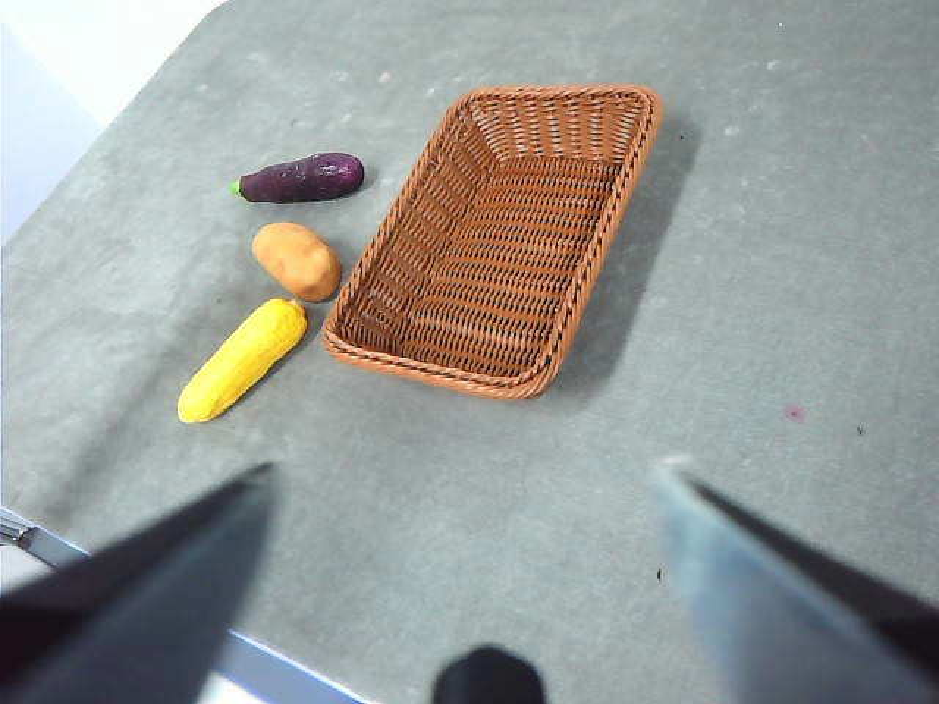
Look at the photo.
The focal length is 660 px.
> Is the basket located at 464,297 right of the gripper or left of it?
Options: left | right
left
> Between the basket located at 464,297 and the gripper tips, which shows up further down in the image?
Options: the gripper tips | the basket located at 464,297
the gripper tips
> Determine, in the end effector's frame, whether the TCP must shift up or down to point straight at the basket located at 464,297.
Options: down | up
down
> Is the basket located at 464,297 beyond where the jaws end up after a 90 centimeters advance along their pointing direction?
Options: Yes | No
No
